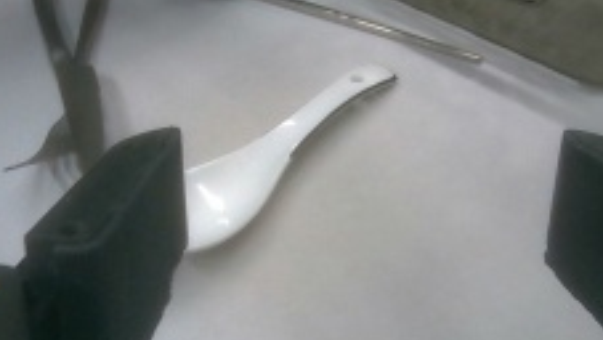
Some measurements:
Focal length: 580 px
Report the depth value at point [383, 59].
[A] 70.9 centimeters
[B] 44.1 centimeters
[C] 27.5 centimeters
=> [C] 27.5 centimeters
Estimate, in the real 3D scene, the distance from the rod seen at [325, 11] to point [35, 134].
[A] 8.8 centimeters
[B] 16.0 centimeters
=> [B] 16.0 centimeters
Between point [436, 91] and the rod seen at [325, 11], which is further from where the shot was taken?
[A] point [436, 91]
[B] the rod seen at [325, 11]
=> [B] the rod seen at [325, 11]
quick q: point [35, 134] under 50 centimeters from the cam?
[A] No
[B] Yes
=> [B] Yes
